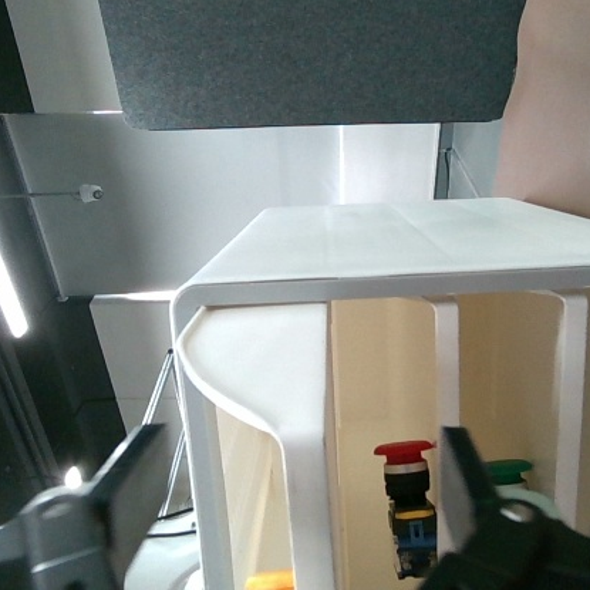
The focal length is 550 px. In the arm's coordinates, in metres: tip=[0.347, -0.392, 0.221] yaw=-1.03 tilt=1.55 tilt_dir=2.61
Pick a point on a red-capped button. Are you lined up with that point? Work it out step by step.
Red-capped button: pixel (404, 459)
Going straight down, the gripper lands at: (328, 462)
Error right in the image ≈ -0.114 m (measured parallel to the ground, though from here the point appears right of the landing spot)
Error up in the image ≈ -0.159 m
Image right, in the arm's axes = (cos(yaw), sin(yaw)) = (cos(-1.03), sin(-1.03)) = (0.515, -0.857)
Image up, in the arm's axes = (-sin(yaw), cos(yaw)) = (0.857, 0.515)
Move = error right · image right + error up · image up = -0.114 · (0.515, -0.857) + (-0.159) · (0.857, 0.515) = (-0.195, 0.016) m
Goal = tip + move = (0.347, -0.392) + (-0.195, 0.016) = (0.152, -0.376) m
Length of the move = √((-0.195)² + 0.016²) = 0.196 m
Lined up (within 0.02 m)? 0.196 ≥ 0.02, so no
